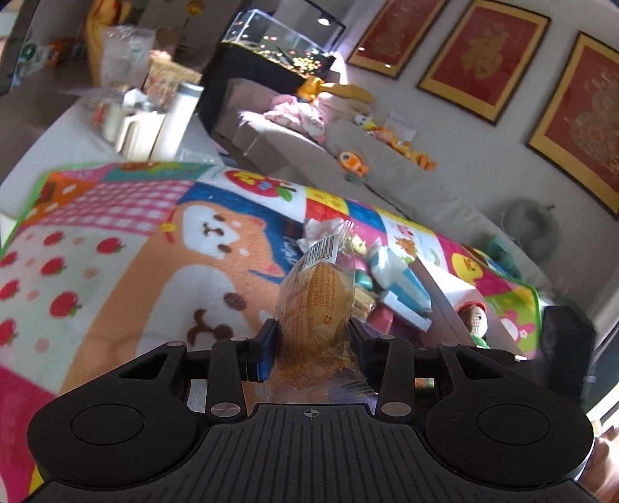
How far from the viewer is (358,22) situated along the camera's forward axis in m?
2.167

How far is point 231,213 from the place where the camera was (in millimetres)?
381

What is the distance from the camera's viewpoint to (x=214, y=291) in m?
0.250

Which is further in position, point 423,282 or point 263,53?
point 263,53

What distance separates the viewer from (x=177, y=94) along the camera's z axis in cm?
55.5

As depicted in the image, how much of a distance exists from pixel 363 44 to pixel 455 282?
2.569 meters

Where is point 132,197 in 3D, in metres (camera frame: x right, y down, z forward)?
(-0.247, -0.080, 0.339)

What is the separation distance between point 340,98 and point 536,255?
1.715m

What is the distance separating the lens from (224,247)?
312 millimetres

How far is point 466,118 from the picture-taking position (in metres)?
1.475

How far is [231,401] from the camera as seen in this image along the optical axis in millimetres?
63

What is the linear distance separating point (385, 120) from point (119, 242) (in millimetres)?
2067

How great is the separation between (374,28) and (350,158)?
5.210 ft

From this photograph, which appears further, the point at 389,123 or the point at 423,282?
the point at 389,123

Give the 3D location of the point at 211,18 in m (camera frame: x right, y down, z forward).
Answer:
(-1.610, -3.815, 3.284)

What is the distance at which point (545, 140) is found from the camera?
1.096 metres

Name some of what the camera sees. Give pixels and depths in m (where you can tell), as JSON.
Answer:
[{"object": "pink box", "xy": [445, 286]}, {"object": "colourful play mat", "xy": [128, 279], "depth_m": 0.213}, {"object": "sofa", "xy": [393, 174], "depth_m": 1.595}, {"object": "crochet doll", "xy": [478, 319], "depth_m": 0.399}]

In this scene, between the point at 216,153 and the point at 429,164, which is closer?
the point at 216,153
